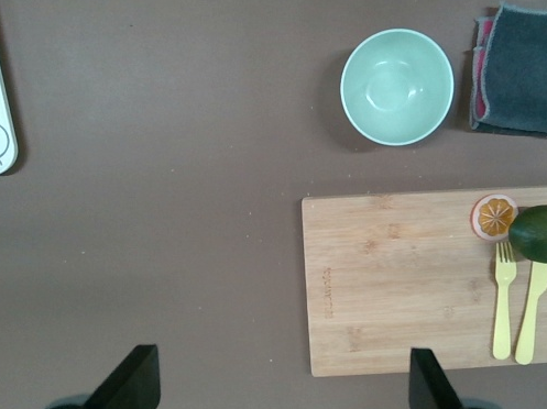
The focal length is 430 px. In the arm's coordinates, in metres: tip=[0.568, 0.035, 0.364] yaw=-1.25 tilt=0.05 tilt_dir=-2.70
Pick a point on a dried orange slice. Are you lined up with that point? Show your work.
Dried orange slice: at (495, 211)
Where the gripper would land: (302, 202)
Offset right in the image ≈ 0.231 m
Offset up in the image ≈ -0.011 m
Image right, in the arm's axes = (cos(yaw), sin(yaw)) = (cos(-1.25), sin(-1.25)) = (0.315, -0.949)
Image up, in the arm's axes = (-sin(yaw), cos(yaw)) = (0.949, 0.315)
Move = offset right · image right + offset up · image up = 0.231 · (0.315, -0.949) + (-0.011) · (0.949, 0.315) = (0.062, -0.223) m
New position = tip + move = (0.568, 0.035) + (0.062, -0.223) = (0.630, -0.188) m
Length of the move = √(0.062² + (-0.223)²) = 0.231 m
Lined up (within 0.02 m)? 0.231 ≥ 0.02, so no
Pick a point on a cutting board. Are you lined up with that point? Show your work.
Cutting board: at (400, 272)
Where the gripper would land: (302, 202)
Offset right in the image ≈ 0.119 m
Offset up in the image ≈ -0.089 m
Image right, in the arm's axes = (cos(yaw), sin(yaw)) = (cos(-1.25), sin(-1.25)) = (0.315, -0.949)
Image up, in the arm's axes = (-sin(yaw), cos(yaw)) = (0.949, 0.315)
Move = offset right · image right + offset up · image up = 0.119 · (0.315, -0.949) + (-0.089) · (0.949, 0.315) = (-0.047, -0.141) m
New position = tip + move = (0.568, 0.035) + (-0.047, -0.141) = (0.521, -0.106) m
Length of the move = √((-0.047)² + (-0.141)²) = 0.149 m
Lined up (within 0.02 m)? 0.149 ≥ 0.02, so no
